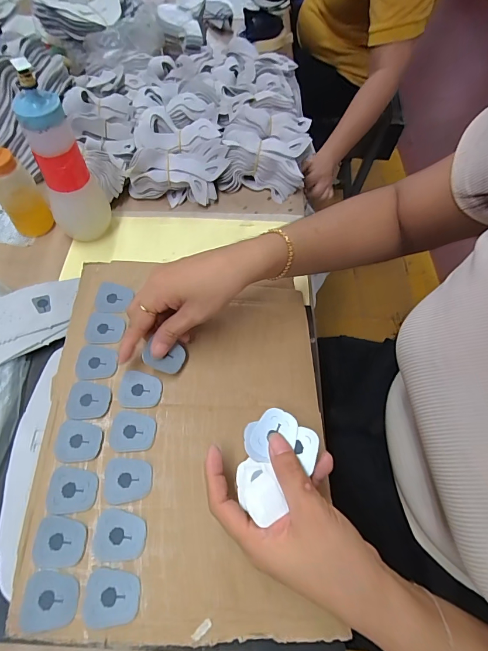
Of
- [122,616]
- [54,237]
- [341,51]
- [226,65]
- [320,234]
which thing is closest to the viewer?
[122,616]

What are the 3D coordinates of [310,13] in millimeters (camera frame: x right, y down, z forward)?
(166, -806, 901)

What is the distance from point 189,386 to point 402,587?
207mm

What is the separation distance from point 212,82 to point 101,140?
19.9 centimetres

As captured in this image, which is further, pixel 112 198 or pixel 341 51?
pixel 341 51

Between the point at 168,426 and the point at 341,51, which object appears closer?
the point at 168,426

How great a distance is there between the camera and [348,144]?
780mm

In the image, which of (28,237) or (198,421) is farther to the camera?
(28,237)

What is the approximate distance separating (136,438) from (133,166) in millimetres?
352

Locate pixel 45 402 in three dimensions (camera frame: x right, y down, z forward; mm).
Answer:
(-186, 71, 313)

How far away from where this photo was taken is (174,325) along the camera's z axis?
0.307 metres

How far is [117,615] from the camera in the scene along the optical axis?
9.87 inches

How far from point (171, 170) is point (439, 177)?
31.6 cm

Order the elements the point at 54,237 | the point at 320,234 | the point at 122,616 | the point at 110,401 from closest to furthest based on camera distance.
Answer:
the point at 122,616 < the point at 110,401 < the point at 320,234 < the point at 54,237

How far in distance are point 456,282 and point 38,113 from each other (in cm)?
38.6

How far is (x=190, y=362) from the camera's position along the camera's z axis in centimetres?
34.3

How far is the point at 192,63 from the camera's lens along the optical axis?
0.578 meters

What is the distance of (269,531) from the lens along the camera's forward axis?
241mm

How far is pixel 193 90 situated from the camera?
52.5 centimetres

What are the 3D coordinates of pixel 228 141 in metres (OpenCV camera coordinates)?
(-0.024, -0.256, 0.481)

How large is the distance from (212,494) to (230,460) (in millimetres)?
56

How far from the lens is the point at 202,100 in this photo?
514 mm

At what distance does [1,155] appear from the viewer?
36.7 centimetres
